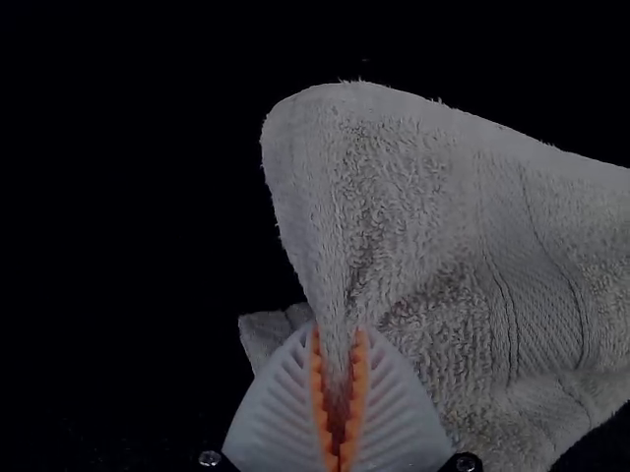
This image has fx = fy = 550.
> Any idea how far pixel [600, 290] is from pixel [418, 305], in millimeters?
63 mm
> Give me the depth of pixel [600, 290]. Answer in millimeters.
155 mm
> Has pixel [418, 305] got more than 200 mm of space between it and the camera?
no
